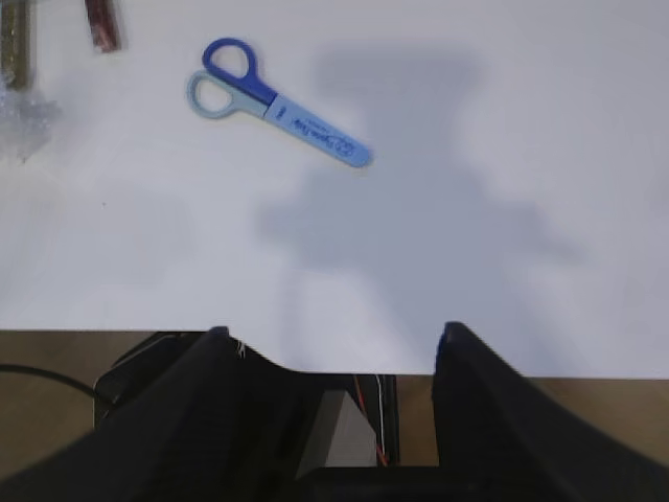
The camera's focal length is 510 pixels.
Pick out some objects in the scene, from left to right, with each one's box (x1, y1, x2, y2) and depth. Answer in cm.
brown tube: [0, 1, 29, 90], 33.5 cm
clear plastic wrapper: [0, 78, 60, 167], 34.0 cm
brown tube: [85, 0, 119, 52], 32.8 cm
blue scissors: [187, 38, 371, 167], 31.9 cm

